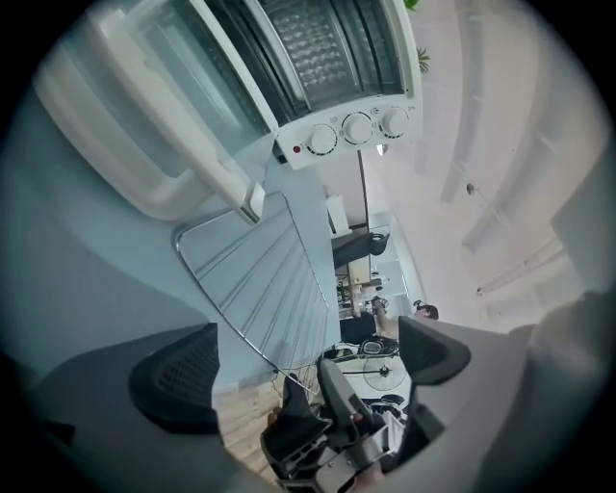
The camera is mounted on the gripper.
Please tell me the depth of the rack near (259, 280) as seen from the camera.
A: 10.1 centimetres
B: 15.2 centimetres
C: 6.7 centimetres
B
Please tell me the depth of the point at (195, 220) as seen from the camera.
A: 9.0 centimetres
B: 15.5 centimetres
A
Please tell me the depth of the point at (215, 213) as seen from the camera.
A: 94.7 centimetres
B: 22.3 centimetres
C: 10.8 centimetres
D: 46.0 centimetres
C
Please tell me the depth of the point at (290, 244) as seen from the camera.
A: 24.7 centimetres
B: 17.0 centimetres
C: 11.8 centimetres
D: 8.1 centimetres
A
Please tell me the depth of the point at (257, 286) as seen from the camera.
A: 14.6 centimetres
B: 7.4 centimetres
A
